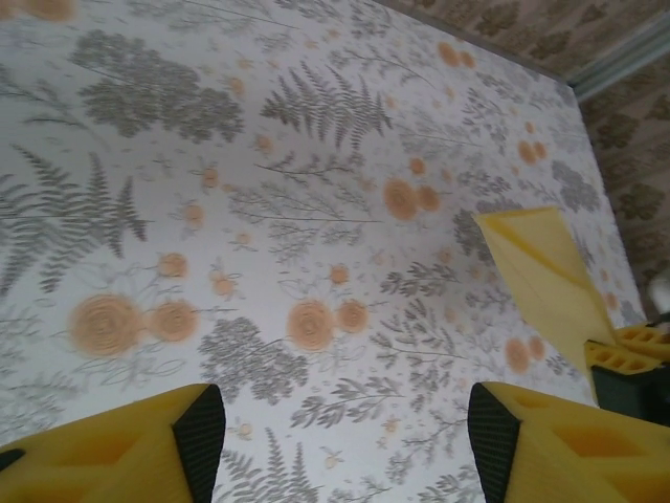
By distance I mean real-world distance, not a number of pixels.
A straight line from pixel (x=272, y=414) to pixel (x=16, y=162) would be 24.0 cm long.
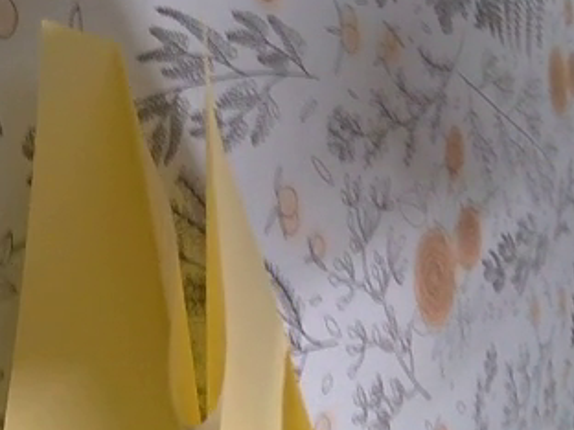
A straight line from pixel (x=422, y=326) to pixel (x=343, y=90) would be 9.9 cm long.
